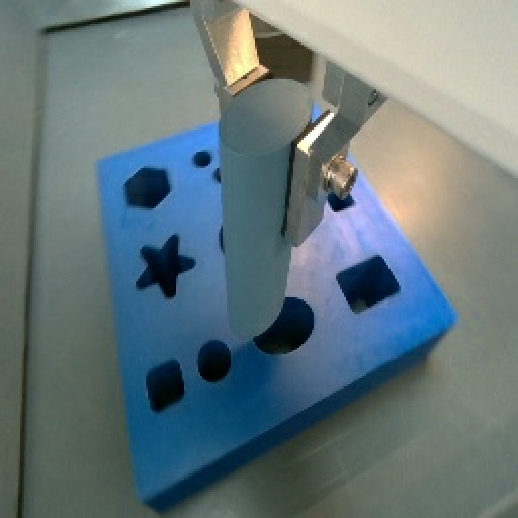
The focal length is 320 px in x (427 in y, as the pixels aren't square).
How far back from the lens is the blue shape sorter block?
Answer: 19.9 centimeters
